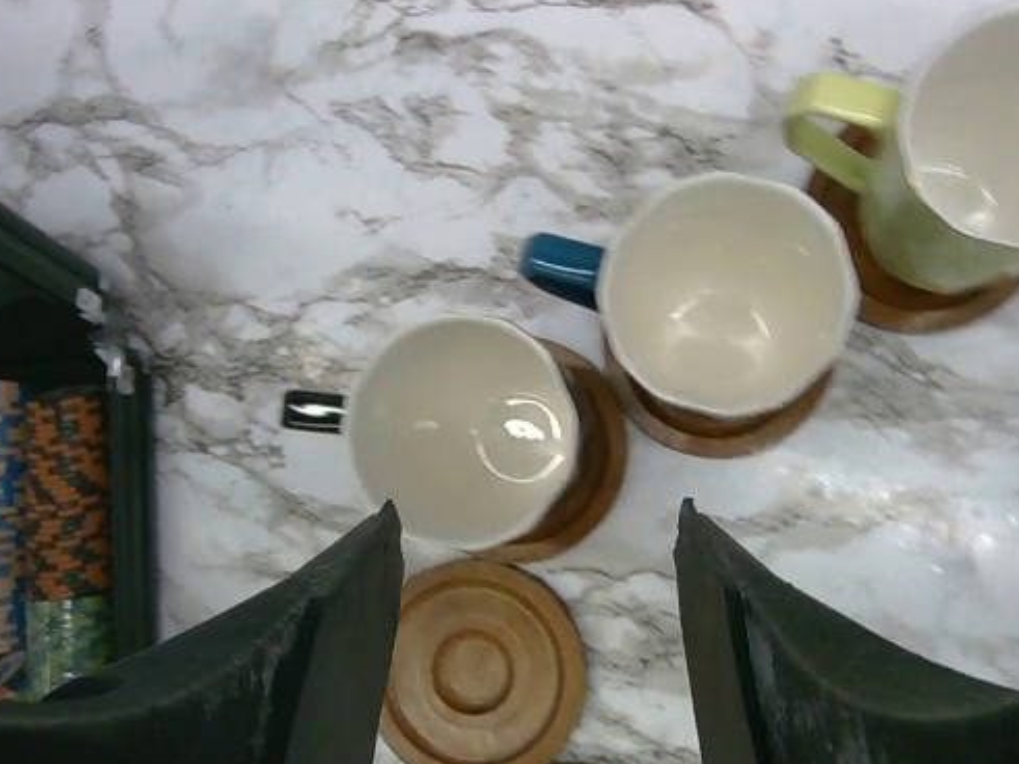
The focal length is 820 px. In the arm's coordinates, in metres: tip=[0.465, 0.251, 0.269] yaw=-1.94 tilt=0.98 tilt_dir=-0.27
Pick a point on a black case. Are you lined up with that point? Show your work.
Black case: pixel (1, 302)
Going straight down, the gripper lands at: (636, 518)
Gap right in the picture ≈ -0.305 m
Gap up in the picture ≈ 0.109 m
Picture right, in the arm's axes = (cos(yaw), sin(yaw)) = (cos(-1.94), sin(-1.94)) = (-0.361, -0.933)
Picture up, in the arm's axes = (-sin(yaw), cos(yaw)) = (0.933, -0.361)
Move = gap right · picture right + gap up · picture up = -0.305 · (-0.361, -0.933) + 0.109 · (0.933, -0.361) = (0.212, 0.245) m
Goal = tip + move = (0.465, 0.251) + (0.212, 0.245) = (0.677, 0.496) m
Length of the move = √(0.212² + 0.245²) = 0.324 m
Lined up (within 0.02 m)? 0.324 ≥ 0.02, so no
